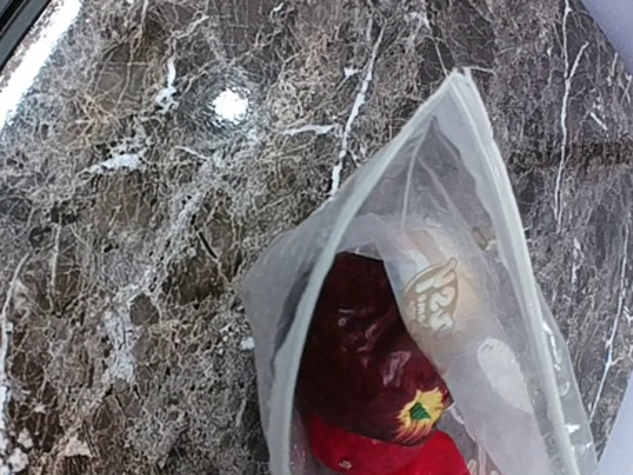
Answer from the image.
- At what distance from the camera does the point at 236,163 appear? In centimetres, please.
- 25.7 cm
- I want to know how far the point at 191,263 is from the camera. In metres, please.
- 0.245 m
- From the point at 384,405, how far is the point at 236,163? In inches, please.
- 6.1 in
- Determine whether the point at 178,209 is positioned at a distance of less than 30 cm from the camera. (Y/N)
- Y
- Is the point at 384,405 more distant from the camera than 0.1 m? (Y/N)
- Y
